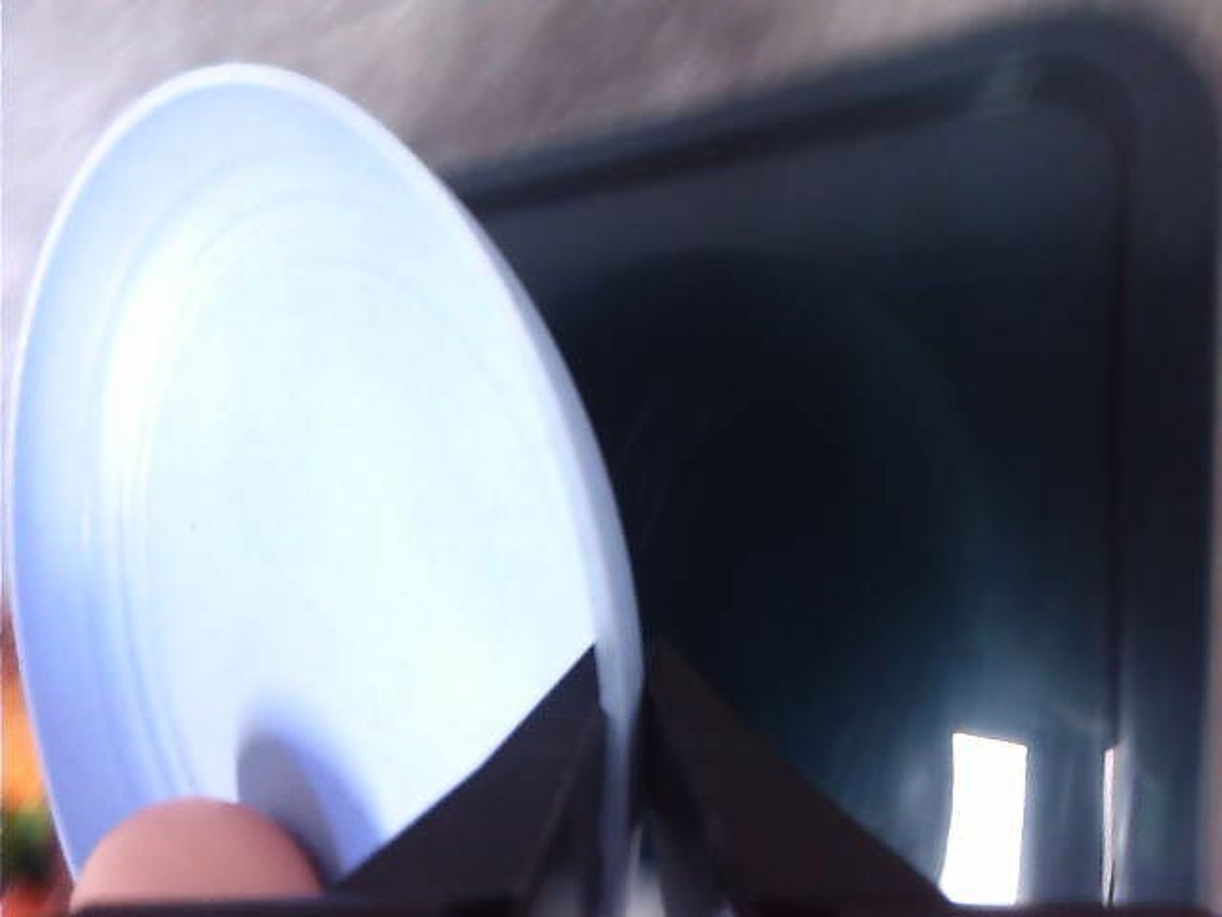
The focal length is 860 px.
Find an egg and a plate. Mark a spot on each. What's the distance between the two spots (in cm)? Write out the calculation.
Egg: at (184, 849), depth ≈ 17.1 cm
Plate: at (316, 543), depth ≈ 17.2 cm
Gap in the image plane ≈ 6.5 cm
Depth gap = 17.2 - 17.1 = 0.1 cm
Distance = √(gap in the image plane² + depth gap²) = √(6.5² + 0.1²) = 6.5 cm
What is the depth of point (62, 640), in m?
0.21
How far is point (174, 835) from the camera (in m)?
0.17
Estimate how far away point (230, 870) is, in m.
0.17
